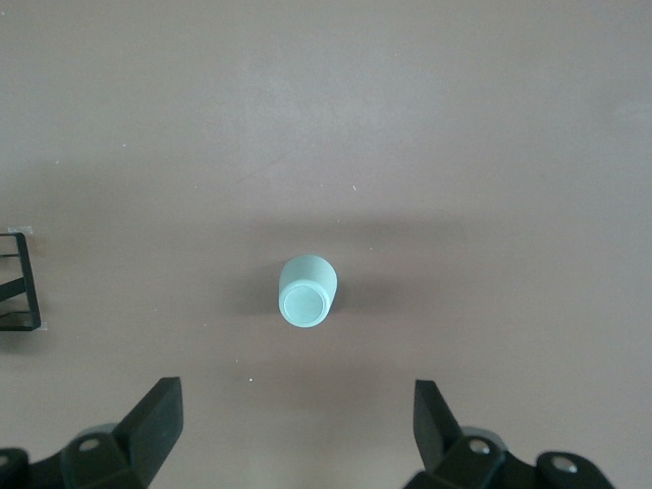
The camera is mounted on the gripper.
Check the distance from my fingertips to the light blue cup at 309,279. Roughly is fine.
It measures 0.27 metres.
